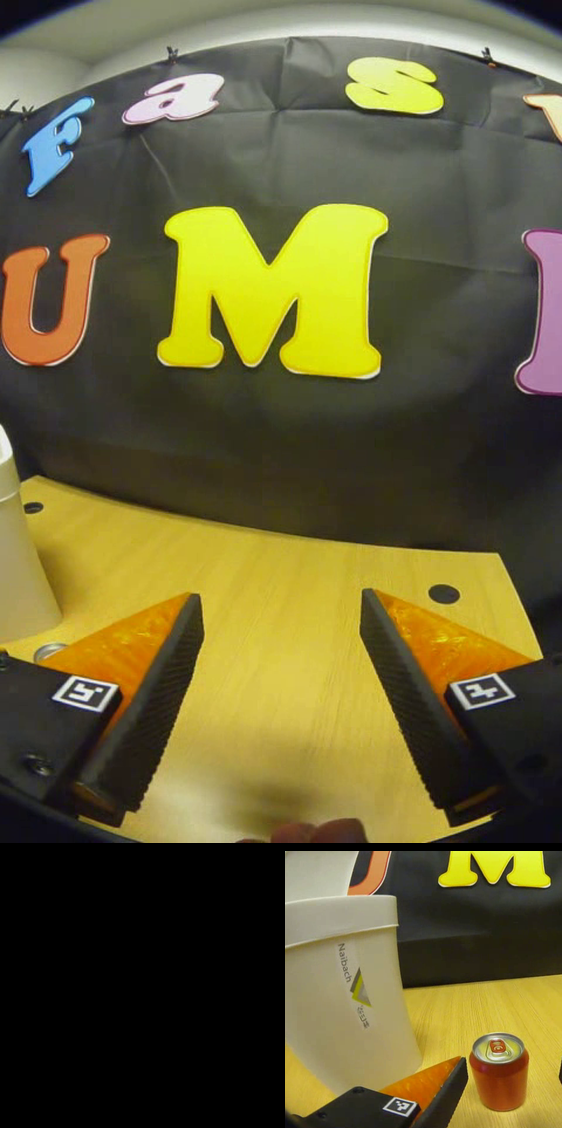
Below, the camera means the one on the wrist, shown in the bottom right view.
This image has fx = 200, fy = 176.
Range to pixel <409, 988>?
Answer: roughly 66.3 centimeters
Quick one: depth of the red pop can located at <499, 1071>?
Answer: roughly 14.3 centimeters
What is the depth value of pixel <554, 1059>?
Answer: roughly 22.4 centimeters
distance from camera to pixel <548, 878>?
Answer: roughly 40.3 centimeters
How do pixel <483, 1114> and pixel <540, 1017> compare, which is closer to the camera?
Answer: pixel <483, 1114>
So how far away from us is pixel <490, 1112> in this picture?
Answer: roughly 18.1 centimeters
How far away does pixel <445, 1029> sit from the point where this was shot?
Answer: roughly 39.5 centimeters
